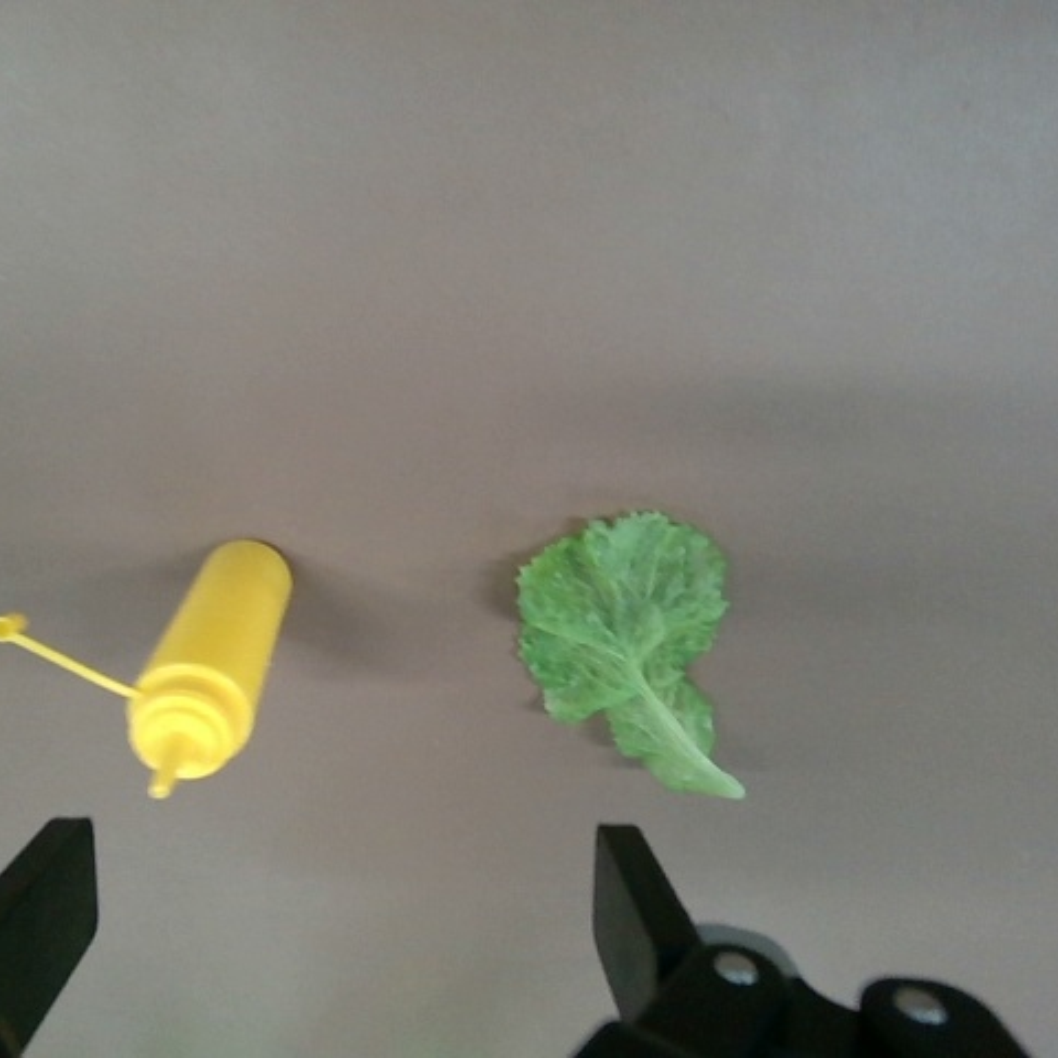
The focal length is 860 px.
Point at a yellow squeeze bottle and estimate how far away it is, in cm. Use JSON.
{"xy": [195, 695], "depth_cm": 31.5}
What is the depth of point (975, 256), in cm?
39.8
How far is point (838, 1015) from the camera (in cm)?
10.3
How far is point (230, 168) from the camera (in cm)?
38.5
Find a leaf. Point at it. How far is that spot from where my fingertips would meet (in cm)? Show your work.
Where the fingertips would meet: at (352, 843), depth ≈ 16.4 cm
Leaf: at (620, 596), depth ≈ 43.8 cm
Forward = object depth - fingertip depth = 43.8 - 16.4 = 27.4 cm
Right of the fingertips ≈ 11.9 cm
Down from the fingertips ≈ -2.7 cm
Straight-line distance = √(forward² + right² + down²) = √(27.4² + 11.9² + (-2.7)²) = 30.0 cm
